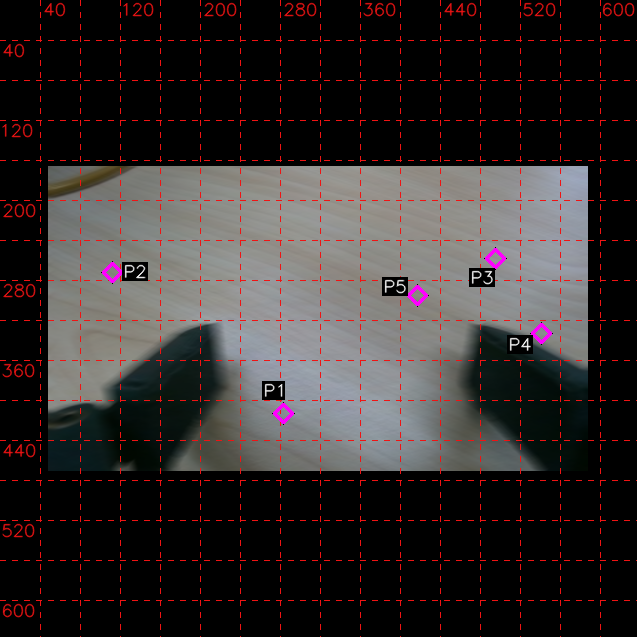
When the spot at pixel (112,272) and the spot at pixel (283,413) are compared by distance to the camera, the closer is the spot at pixel (283,413).
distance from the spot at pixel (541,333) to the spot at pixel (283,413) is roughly 4 in
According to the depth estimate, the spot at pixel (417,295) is 5 in from the camera.
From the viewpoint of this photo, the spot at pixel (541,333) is 4 in away.
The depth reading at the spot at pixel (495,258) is 5 in.
